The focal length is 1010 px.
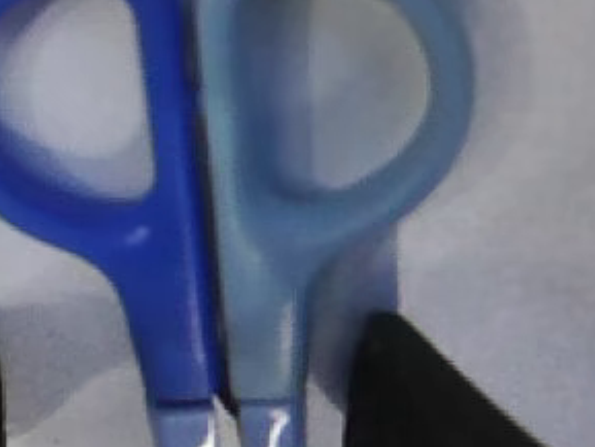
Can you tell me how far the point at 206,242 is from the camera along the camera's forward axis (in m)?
0.11

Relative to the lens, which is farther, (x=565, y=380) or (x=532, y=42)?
(x=565, y=380)

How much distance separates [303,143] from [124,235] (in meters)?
0.02

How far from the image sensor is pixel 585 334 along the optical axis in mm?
124

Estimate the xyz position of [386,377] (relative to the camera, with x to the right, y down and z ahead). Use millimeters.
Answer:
(9, 15, 105)

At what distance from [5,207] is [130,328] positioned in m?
0.02

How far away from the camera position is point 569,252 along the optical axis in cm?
11.8

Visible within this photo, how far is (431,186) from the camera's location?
0.11 metres

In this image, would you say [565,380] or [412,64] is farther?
[565,380]

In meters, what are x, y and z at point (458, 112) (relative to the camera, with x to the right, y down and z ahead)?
(0.016, -0.011, 0.104)

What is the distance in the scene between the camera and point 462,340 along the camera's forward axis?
124 mm

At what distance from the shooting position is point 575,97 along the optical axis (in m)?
0.11

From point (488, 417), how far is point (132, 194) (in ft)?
0.14

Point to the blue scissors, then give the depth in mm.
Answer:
(206, 215), 108 mm

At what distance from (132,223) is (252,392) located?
2.5cm

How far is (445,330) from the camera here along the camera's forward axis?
123 millimetres

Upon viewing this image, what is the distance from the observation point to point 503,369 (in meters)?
0.13
